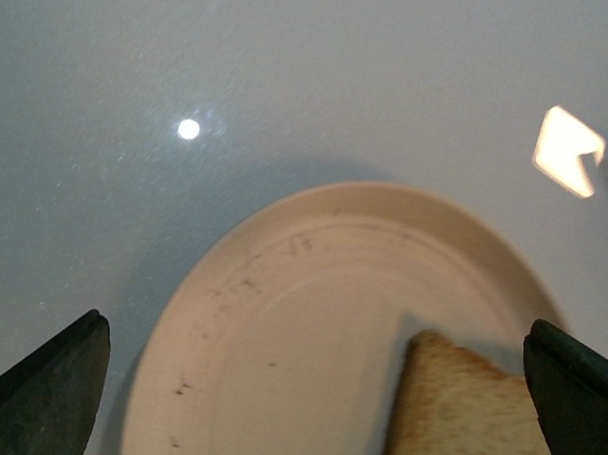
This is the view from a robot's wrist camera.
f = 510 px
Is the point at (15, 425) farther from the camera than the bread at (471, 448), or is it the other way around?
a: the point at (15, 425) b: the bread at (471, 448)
b
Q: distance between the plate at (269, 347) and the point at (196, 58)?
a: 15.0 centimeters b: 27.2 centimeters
a
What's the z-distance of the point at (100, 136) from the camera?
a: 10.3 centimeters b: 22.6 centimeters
b
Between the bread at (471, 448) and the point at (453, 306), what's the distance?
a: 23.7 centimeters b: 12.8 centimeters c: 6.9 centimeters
c
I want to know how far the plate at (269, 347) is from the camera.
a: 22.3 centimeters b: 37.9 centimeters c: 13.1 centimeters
a
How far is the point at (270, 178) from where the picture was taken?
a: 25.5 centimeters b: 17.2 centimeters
a
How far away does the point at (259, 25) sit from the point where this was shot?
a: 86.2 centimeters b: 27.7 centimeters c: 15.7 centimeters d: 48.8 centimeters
b
